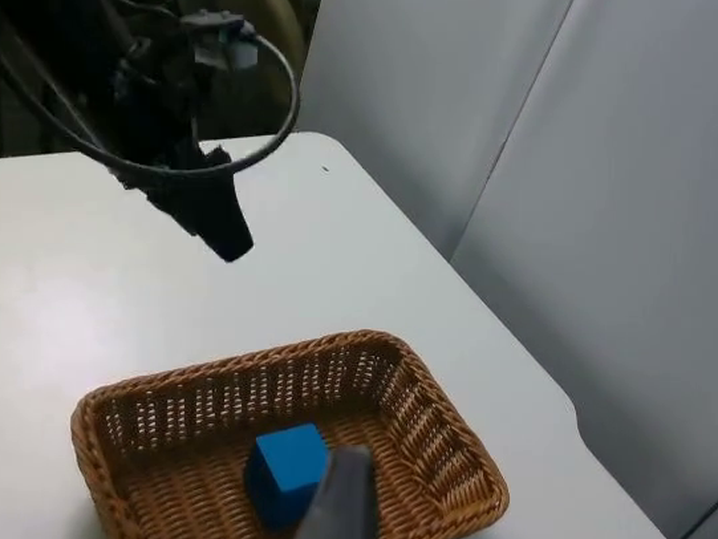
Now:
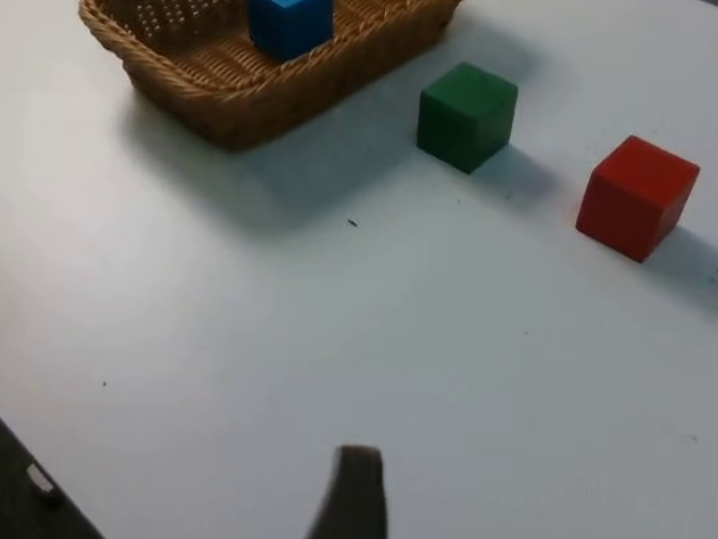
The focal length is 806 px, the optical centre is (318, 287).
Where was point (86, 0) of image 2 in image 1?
[86, 406]
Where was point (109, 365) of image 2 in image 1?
out of view
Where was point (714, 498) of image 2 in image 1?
out of view
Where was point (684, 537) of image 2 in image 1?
out of view
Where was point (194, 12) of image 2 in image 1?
[197, 423]
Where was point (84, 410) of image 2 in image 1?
out of view
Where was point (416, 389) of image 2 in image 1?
out of view
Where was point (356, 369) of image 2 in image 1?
out of view
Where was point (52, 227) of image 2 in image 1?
out of view
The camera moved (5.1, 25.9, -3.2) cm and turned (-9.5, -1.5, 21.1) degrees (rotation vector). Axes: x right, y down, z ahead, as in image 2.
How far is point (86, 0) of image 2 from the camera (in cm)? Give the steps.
Same point in image 1: (86, 406)
Lens distortion: small
With the camera's turn undone = (86, 406) rotated by (9.5, 1.5, -21.1) degrees = (145, 344)
Parallax in y = 344 - 0 = 344 px
Pixels from centre = 344 - 287 = 57 px
Depth = (focal length × move down - pixels from centre × move ahead) / parallax = (806 × 25.9 - 57 × (-3.2)) / 344 = (20875.4 - (-182.4)) / 344 = 21057.8 / 344 = 61.2 cm
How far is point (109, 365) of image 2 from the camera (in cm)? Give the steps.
Same point in image 1: out of view, so can't triangulate
Depth by eye ≈ 47.7 cm
